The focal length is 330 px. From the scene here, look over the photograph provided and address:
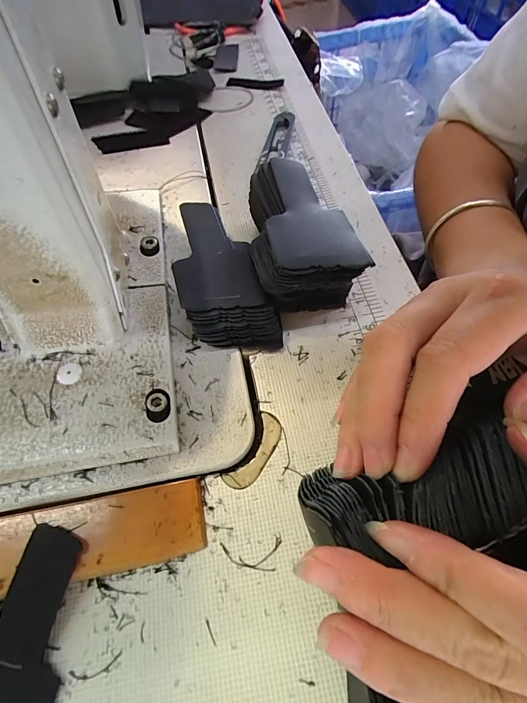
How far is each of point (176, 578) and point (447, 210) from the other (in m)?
0.270

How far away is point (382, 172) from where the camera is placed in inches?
29.86

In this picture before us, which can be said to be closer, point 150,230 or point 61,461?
point 61,461

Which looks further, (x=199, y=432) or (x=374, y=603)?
(x=199, y=432)

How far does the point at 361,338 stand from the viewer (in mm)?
200

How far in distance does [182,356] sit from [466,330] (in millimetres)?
141

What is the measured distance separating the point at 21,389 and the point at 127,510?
3.12 inches

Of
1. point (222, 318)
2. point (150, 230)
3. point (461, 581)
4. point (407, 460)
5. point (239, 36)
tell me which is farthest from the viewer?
point (239, 36)

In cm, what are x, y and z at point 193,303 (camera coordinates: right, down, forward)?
(-3.8, -2.6, 17.9)

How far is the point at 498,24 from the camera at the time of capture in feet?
3.359

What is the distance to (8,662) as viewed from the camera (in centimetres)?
13.3

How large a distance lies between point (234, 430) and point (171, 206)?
0.180m

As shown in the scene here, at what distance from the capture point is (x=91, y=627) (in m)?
0.142

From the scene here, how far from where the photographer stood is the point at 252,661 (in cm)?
13.4

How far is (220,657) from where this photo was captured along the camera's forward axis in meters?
0.135

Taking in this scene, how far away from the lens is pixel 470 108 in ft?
0.831

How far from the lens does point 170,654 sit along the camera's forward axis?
0.136 m

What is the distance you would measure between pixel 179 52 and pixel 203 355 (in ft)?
1.279

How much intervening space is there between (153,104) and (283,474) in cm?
33.4

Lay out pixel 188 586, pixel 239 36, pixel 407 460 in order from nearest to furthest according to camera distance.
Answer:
pixel 407 460 < pixel 188 586 < pixel 239 36

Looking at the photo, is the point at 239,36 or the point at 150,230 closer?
the point at 150,230

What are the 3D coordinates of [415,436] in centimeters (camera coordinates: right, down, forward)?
(5.1, 2.9, 11.3)

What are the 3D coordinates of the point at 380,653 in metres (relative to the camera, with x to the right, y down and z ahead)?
(0.032, 0.083, 0.092)
